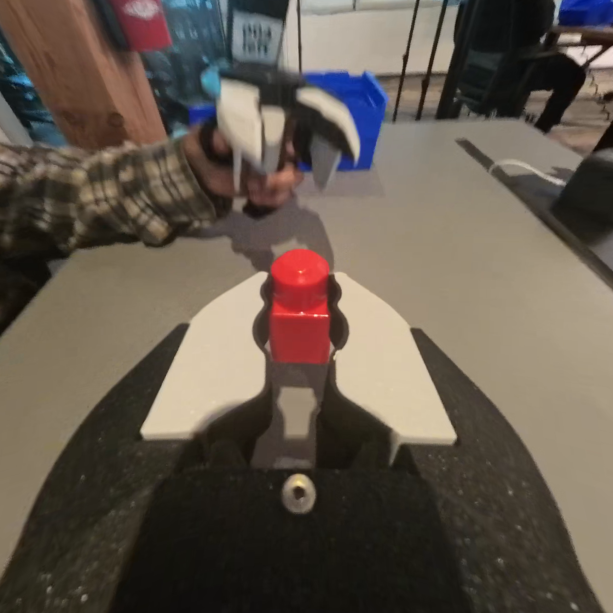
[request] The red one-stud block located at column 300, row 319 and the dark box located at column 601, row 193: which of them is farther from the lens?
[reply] dark box
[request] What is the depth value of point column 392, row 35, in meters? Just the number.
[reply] 3.751
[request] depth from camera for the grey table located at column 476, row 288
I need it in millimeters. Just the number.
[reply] 286
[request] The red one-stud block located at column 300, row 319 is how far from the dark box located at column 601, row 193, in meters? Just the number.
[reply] 0.446
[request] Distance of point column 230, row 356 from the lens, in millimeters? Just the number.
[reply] 82
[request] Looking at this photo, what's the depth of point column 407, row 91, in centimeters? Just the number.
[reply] 360.8
